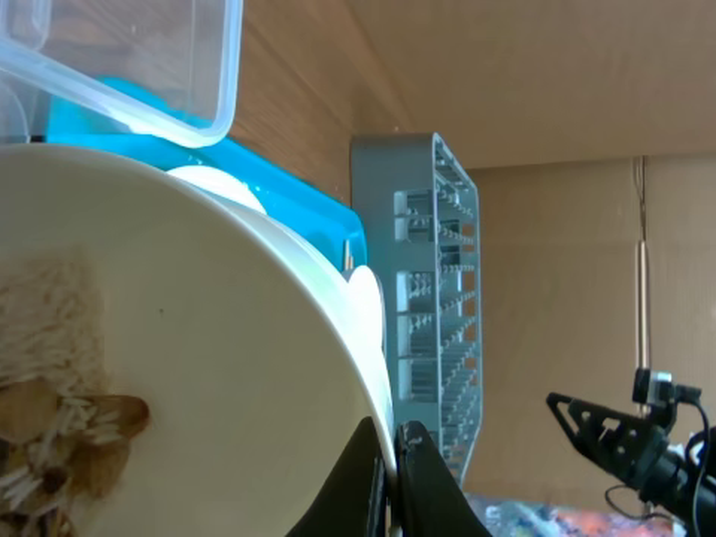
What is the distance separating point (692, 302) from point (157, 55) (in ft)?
3.66

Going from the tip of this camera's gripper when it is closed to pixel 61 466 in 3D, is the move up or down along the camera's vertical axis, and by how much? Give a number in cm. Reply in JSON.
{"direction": "down", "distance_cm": 2.3}

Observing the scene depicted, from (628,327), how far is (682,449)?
1.892 feet

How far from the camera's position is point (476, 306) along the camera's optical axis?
1.03 metres

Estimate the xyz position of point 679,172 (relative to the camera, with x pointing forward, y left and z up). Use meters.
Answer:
(1.021, -0.714, 0.214)

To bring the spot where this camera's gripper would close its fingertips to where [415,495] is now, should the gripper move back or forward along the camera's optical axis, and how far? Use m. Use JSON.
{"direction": "back", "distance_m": 0.032}

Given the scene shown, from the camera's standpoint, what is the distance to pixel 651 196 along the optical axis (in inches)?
40.92

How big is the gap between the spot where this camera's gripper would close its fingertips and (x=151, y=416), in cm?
9.0

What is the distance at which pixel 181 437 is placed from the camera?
15.4 centimetres

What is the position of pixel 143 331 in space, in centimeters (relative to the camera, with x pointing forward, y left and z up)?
(14.4, 6.1, -1.8)

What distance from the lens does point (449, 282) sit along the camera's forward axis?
0.96m

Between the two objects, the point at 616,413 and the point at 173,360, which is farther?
the point at 616,413

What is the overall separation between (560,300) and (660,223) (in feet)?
0.91

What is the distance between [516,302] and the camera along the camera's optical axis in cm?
112.2

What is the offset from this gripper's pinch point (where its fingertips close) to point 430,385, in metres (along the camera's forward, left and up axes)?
(0.478, -0.081, -0.106)

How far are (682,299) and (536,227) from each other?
1.144ft

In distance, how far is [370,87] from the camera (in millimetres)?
666

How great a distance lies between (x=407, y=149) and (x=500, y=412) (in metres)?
0.77

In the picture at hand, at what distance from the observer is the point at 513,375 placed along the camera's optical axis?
3.642 ft

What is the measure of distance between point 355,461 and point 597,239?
114.4cm

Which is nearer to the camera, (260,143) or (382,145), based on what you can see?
(260,143)

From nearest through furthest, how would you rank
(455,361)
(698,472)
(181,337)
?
(181,337) → (698,472) → (455,361)

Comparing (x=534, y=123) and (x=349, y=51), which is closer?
(x=349, y=51)

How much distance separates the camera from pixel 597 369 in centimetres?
104.8

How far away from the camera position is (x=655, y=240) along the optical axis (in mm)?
1029

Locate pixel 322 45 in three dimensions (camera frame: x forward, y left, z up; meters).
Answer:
(0.516, 0.036, 0.236)

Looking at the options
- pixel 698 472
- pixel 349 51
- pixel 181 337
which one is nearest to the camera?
pixel 181 337
